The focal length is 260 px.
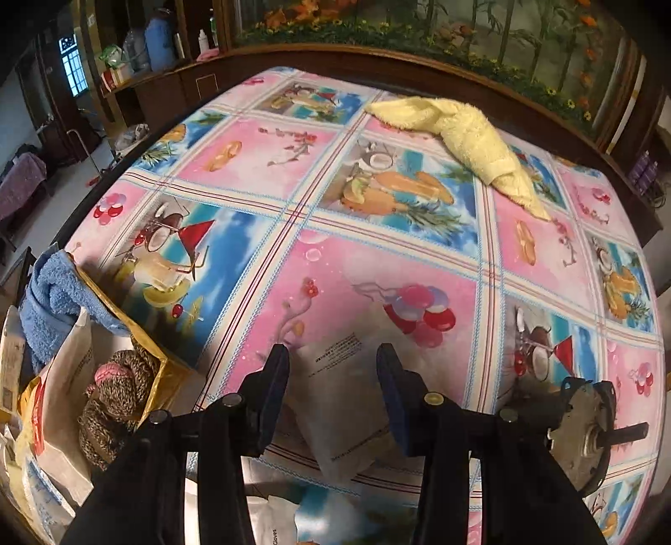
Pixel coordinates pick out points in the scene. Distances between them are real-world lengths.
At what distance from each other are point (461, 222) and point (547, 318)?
105 millimetres

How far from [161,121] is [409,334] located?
164.9 cm

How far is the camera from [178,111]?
3.125 feet

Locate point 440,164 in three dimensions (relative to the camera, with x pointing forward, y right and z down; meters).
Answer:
(0.229, 0.111, -0.123)

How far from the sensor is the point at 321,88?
1.050ft

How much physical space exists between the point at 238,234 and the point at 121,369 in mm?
120

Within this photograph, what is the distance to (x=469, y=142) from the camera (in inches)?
7.99

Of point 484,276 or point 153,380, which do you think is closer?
point 153,380

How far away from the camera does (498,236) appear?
0.183 m

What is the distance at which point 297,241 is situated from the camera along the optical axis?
17.2 cm

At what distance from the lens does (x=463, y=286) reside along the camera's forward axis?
158mm

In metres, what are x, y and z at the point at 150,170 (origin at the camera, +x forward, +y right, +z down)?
(0.209, -0.198, -0.123)

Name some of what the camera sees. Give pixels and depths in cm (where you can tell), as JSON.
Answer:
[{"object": "tablecloth", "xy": [293, 209], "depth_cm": 18.7}, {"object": "blue towel", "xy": [55, 301]}, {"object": "yellow towel", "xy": [465, 137], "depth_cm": 20.5}]

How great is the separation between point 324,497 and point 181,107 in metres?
1.527

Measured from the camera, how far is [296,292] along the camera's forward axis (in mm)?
153

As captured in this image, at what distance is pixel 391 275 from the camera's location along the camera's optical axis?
16.1 cm

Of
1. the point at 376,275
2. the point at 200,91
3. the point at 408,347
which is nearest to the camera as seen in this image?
the point at 408,347

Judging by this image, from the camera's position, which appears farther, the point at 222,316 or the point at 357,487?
the point at 222,316
